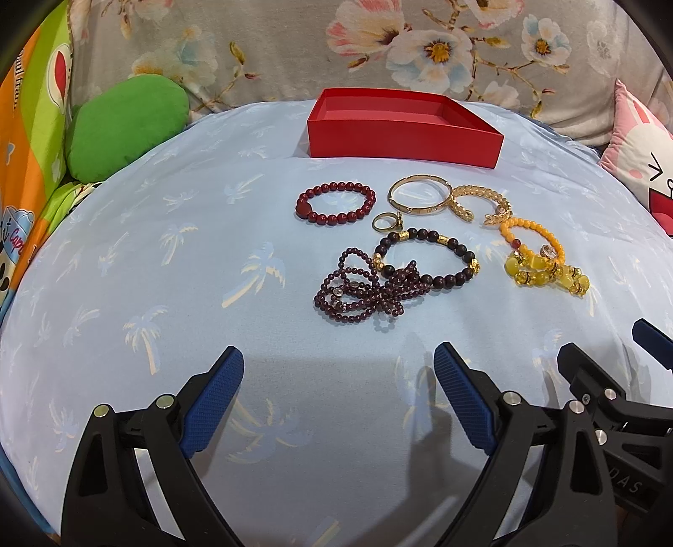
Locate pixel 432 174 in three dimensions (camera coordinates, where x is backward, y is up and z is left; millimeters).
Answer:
(-244, 103, -99)

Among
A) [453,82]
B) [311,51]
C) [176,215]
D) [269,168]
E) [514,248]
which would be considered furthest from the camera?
[453,82]

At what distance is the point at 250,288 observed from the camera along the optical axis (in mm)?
156

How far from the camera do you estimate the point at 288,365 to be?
122 millimetres

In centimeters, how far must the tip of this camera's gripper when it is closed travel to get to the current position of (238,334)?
5.5

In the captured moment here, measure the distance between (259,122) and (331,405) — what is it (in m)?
0.464

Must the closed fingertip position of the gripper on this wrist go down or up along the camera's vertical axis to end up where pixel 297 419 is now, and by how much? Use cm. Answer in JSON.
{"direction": "down", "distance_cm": 3.2}

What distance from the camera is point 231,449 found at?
92mm

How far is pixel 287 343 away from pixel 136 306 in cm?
12.2

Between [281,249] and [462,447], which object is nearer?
[462,447]

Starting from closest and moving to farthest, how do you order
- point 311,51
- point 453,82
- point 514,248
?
point 514,248, point 311,51, point 453,82

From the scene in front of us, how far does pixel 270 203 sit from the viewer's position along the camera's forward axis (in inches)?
8.56

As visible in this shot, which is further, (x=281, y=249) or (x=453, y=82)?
(x=453, y=82)

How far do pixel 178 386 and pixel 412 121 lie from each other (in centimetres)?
30.0

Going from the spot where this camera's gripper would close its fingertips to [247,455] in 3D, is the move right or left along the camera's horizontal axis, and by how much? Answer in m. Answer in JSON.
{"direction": "left", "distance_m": 0.040}

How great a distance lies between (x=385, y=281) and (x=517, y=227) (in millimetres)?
145

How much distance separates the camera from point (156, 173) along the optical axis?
30.3cm

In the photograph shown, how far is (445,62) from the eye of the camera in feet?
1.408

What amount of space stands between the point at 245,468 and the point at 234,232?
0.545ft

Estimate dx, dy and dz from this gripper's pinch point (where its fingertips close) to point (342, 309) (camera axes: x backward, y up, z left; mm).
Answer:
(-11, 15, -3)

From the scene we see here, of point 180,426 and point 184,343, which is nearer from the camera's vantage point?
point 180,426

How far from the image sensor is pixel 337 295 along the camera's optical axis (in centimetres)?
14.9

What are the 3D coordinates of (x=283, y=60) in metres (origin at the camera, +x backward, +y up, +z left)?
(-0.445, 0.499, 0.126)

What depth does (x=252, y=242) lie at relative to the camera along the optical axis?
0.184 metres

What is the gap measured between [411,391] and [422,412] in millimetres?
12

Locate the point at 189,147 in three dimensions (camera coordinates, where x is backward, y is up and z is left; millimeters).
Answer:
(-359, 218, 258)

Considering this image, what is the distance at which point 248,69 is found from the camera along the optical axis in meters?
0.455
